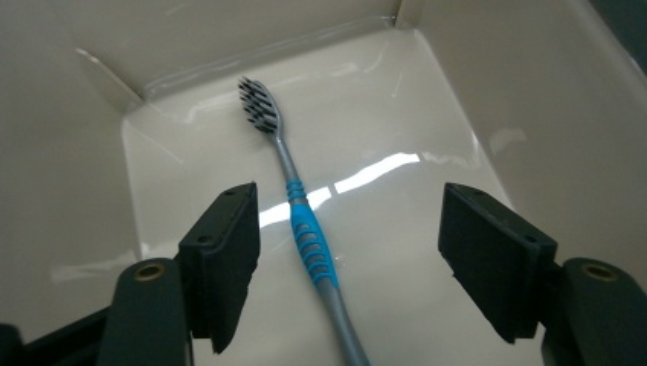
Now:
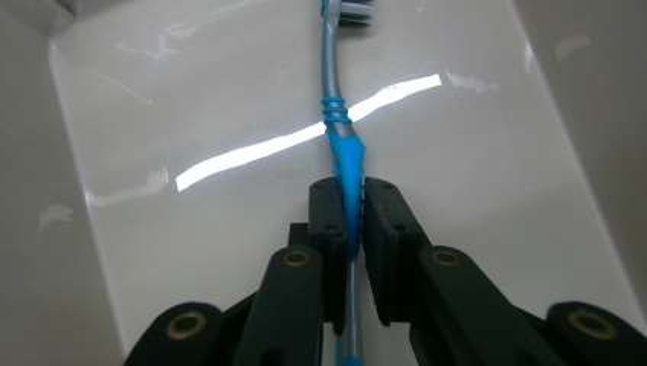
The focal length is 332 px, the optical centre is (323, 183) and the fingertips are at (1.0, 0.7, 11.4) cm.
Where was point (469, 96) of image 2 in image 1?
[439, 171]
